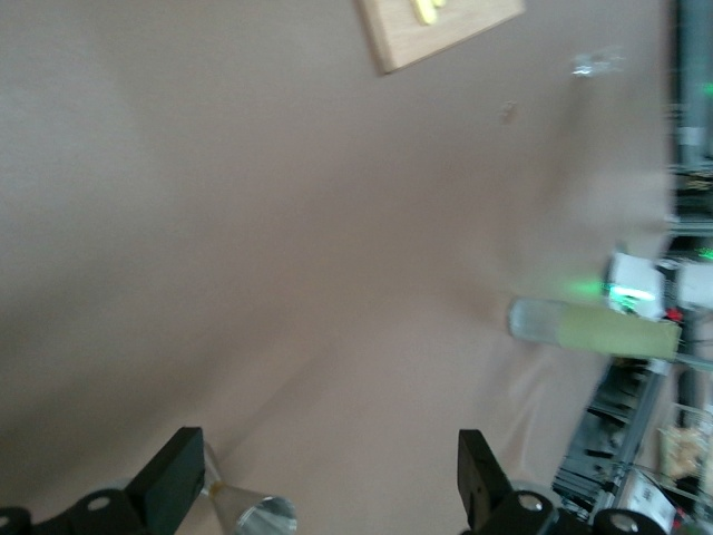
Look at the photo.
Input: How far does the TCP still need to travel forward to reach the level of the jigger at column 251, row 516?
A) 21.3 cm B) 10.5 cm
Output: B) 10.5 cm
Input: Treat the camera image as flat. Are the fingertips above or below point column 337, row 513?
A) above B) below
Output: A) above
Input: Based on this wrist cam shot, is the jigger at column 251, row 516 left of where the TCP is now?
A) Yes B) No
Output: A) Yes
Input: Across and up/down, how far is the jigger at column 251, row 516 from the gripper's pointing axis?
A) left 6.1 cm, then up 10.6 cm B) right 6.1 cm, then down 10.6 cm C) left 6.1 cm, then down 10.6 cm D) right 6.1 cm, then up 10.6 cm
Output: C) left 6.1 cm, then down 10.6 cm
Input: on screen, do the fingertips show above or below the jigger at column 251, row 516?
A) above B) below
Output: A) above
